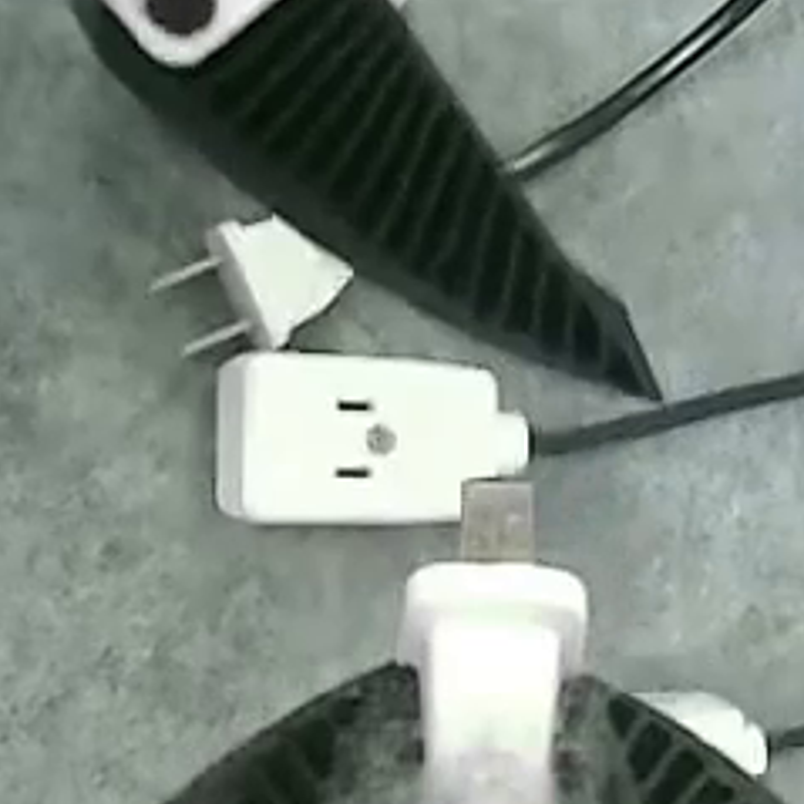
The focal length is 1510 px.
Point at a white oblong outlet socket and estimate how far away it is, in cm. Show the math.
Pixel: (351, 439)
Endpoints: (216, 437), (529, 437)
Apparent span = 529 - 216 = 313 px
True span ≈ 5.8 cm
Depth = focal length · true span / apparent span = 1510 · 5.8 / 313 = 28.0 cm
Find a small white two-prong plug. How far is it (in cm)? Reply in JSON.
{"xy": [492, 647], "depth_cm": 12.4}
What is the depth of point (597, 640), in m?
0.313
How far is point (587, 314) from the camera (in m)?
0.165
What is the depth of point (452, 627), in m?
0.125
